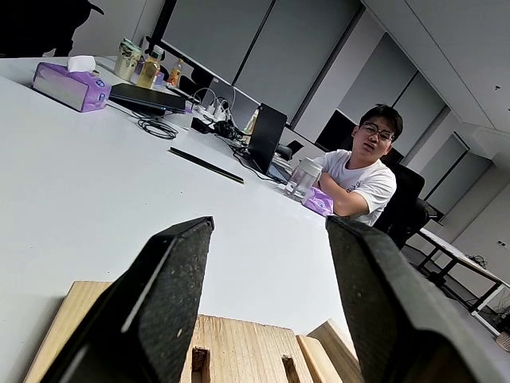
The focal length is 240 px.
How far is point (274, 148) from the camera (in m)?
0.93
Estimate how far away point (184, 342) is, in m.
0.07
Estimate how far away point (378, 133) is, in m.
1.05
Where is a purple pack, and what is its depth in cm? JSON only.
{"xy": [82, 91], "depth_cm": 49.4}
